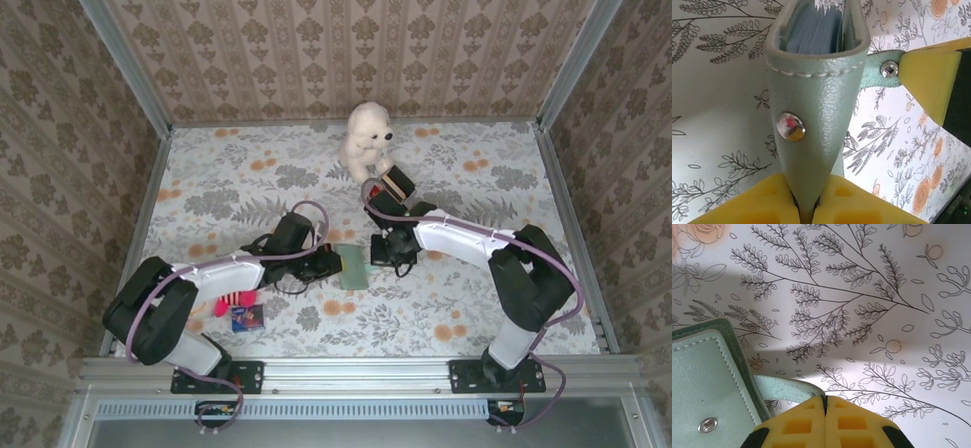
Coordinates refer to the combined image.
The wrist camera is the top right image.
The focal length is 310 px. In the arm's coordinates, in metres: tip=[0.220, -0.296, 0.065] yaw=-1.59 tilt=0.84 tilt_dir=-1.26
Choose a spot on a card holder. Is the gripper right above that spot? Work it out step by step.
Card holder: at (813, 104)
Where the gripper would land: (715, 147)
Offset right in the picture ≈ -0.018 m (as if seen from straight overhead; perspective puts the point's pixel right of the landing spot)
Offset up in the picture ≈ 0.036 m
Picture right, in the arm's axes = (cos(yaw), sin(yaw)) = (cos(-1.59), sin(-1.59)) = (-0.019, -1.000)
Picture up, in the arm's axes = (-sin(yaw), cos(yaw)) = (1.000, -0.019)
Move = offset right × picture right + offset up × picture up = -0.018 × (-0.019, -1.000) + 0.036 × (1.000, -0.019) = (0.036, 0.017) m
Target = tip + move = (0.220, -0.296) + (0.036, 0.017) = (0.256, -0.279) m
Distance to move = √(0.036² + 0.017²) = 0.040 m
Lined up (within 0.02 m)? 0.040 ≥ 0.02, so no
